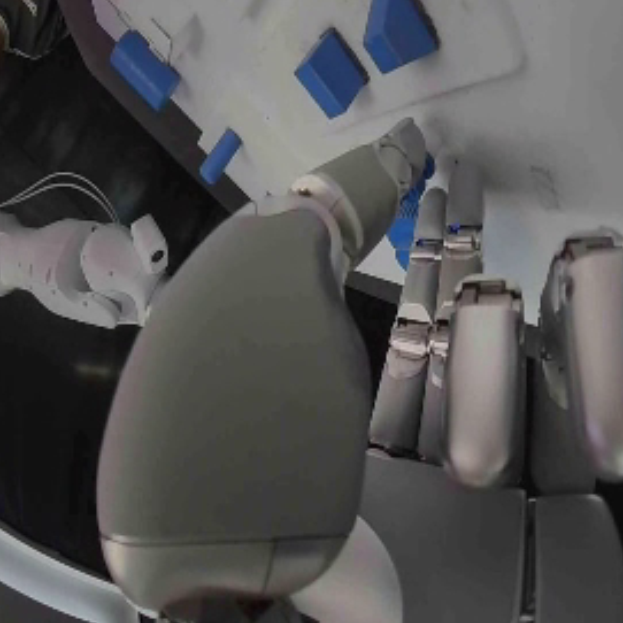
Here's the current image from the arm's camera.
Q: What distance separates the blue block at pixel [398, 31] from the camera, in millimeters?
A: Looks like 75 mm.
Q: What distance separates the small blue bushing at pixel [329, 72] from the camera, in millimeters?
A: Looks like 104 mm.
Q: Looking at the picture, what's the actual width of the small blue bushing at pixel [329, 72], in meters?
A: I'd put it at 0.020 m.
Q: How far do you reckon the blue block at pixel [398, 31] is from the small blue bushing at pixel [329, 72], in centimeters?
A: Approximately 3.6 cm.
